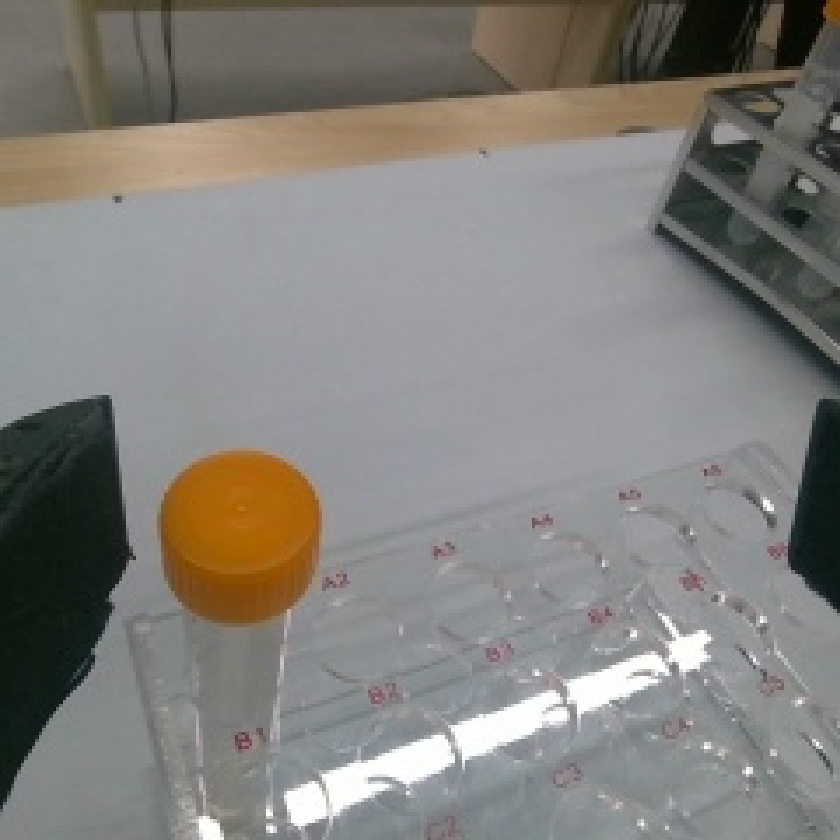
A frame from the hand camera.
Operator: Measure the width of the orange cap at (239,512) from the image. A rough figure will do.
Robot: 0.02 metres
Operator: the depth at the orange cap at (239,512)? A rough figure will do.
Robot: 0.10 metres
